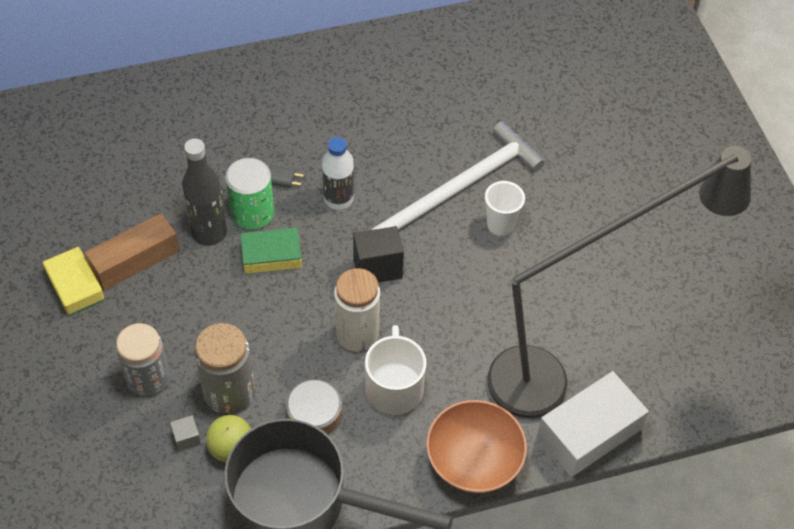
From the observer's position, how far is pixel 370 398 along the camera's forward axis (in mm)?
1996

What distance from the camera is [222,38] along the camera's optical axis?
2.388m

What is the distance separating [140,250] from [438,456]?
1.948 ft

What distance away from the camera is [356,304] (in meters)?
1.935

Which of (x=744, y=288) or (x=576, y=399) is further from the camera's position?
(x=744, y=288)

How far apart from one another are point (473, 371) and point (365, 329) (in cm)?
19.1

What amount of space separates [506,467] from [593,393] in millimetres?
175

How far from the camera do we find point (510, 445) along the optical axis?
195.3cm

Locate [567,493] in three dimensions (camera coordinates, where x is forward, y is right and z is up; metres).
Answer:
(2.904, 0.387, -0.520)

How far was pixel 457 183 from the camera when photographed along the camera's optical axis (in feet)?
7.274

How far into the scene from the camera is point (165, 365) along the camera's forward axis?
1.978 meters

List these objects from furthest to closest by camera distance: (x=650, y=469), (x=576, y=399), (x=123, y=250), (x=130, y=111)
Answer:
(x=650, y=469), (x=130, y=111), (x=123, y=250), (x=576, y=399)

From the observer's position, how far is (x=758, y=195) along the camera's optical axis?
2.249m

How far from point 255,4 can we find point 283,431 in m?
0.848

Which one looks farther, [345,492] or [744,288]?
[744,288]

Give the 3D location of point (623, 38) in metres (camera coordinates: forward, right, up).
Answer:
(2.447, 0.432, 0.432)

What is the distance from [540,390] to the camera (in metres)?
2.006

